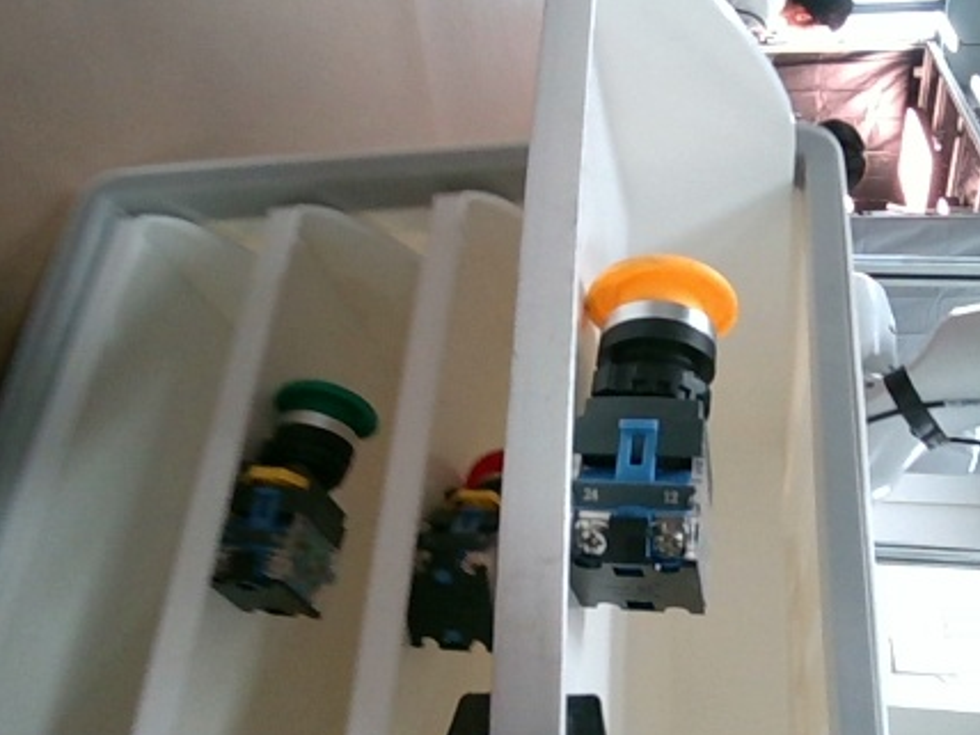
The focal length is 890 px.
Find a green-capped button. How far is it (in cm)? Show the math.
Location: (301, 504)
Edge pixels: (261, 611), (328, 380)
Size in the image = sqrt((328 - 261)**2 + (611 - 380)**2) = 241 px
Physical size ~ 8.2 cm
Distance from the camera = focal length * physical size / size in the image = 890 * 8.2 / 241 = 30.3 cm
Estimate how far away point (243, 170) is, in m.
0.335
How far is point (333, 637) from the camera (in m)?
0.313
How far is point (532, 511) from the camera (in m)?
0.154
